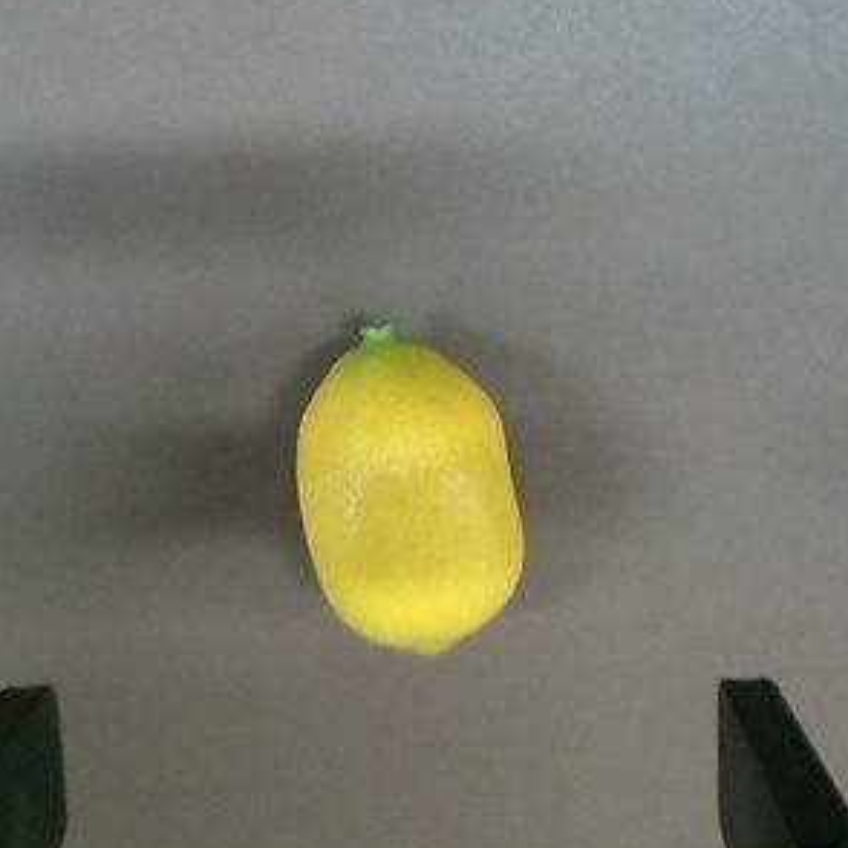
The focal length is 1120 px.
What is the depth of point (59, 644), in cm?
35.8
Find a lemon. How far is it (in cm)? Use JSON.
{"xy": [405, 494], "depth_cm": 28.8}
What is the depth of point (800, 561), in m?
0.348
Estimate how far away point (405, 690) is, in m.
0.360
